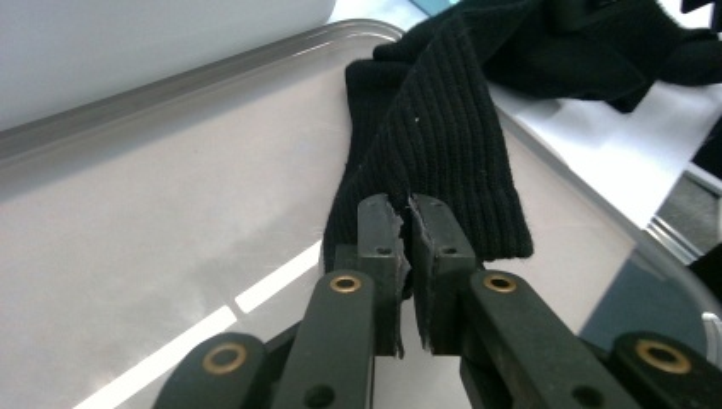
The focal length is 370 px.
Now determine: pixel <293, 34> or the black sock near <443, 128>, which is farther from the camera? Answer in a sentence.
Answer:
Pixel <293, 34> is further away.
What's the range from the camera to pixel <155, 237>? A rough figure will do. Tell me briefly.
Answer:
Approximately 12 centimetres.
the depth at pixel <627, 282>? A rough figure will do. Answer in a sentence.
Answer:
The camera is 16 centimetres from pixel <627, 282>.
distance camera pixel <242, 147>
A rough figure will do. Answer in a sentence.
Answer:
Its depth is about 15 centimetres.
